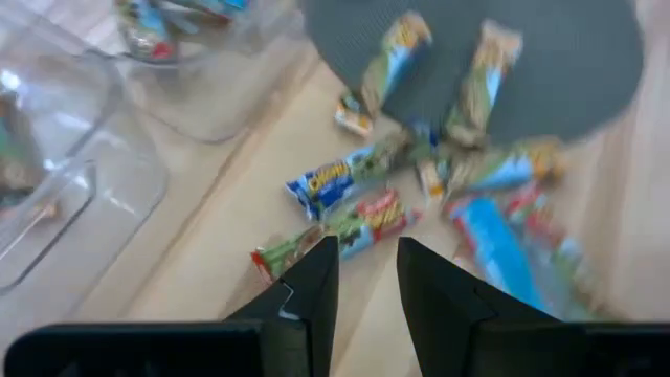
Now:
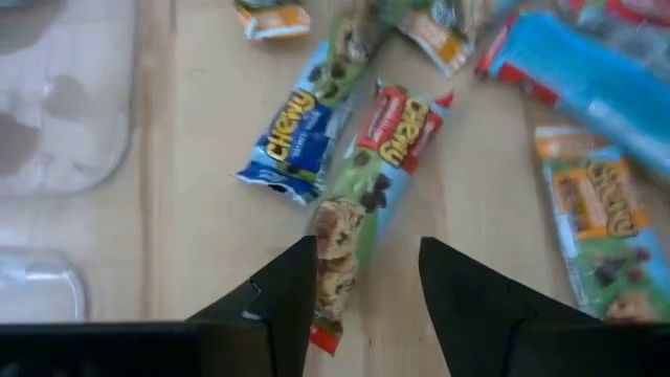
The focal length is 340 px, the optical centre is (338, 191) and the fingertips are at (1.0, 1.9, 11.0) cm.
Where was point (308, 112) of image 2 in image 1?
[341, 175]
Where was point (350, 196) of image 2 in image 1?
[336, 229]
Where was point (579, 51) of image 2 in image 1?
[499, 232]
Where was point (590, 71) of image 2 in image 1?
[499, 246]
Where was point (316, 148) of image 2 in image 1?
[334, 195]
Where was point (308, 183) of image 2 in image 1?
[318, 210]
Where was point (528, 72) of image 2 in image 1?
[467, 227]
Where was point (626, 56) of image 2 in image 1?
[522, 251]
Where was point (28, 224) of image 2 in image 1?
[157, 137]
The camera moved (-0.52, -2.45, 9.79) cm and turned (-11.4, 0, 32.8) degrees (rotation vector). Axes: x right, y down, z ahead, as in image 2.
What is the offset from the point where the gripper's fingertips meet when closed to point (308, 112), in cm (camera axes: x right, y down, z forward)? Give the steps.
Match in image 1: (341, 175)
Lens distortion: small
Without the rotation = (341, 175) rotated by (11.4, 0, -32.8) degrees = (312, 110)
Shift in x = 312 − 308 = 4 px, too small to triangulate
Estimated depth ≈ 15.3 cm
Right of the camera = (x − centre x) × depth ÷ focal length = (308 − 338) × 15.3 ÷ 340 = -1.4 cm
Down from the camera = (y − centre y) × depth ÷ focal length = (112 − 191) × 15.3 ÷ 340 = -3.6 cm
From the fingertips = (right, down, depth) − fingertips = (-1.4, -3.6, 15.3) − (1.0, 1.9, 11.0) = (-2.4, -5.5, 4.3) cm
If I closed now, would that point be between the fingertips? no
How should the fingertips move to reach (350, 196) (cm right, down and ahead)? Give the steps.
Match in image 1: (336, 229)
Lens distortion: small
Without the rotation = (336, 229) rotated by (11.4, 0, -32.8) degrees = (338, 160)
Shift in y = 160 − 196 = -36 px
Pixels from centre = 160 − 191 = -31 px
Depth = (focal length × move down − pixels from centre × move ahead) ÷ shift = (340 × (-2.45) − (-31) × 9.79) ÷ (-36) = (-833 − (-303.49)) ÷ (-36) = -529.51 ÷ (-36) = 14.7 cm
Right of the camera = (x − centre x) × depth ÷ focal length = (350 − 338) × 14.7 ÷ 340 = 0.5 cm
Down from the camera = (y − centre y) × depth ÷ focal length = (196 − 191) × 14.7 ÷ 340 = 0.2 cm
From the fingertips = (right, down, depth) − fingertips = (0.5, 0.2, 14.7) − (1.0, 1.9, 11.0) = (-0.5, -1.7, 3.7) cm
If I closed now, would that point be between the fingertips? no
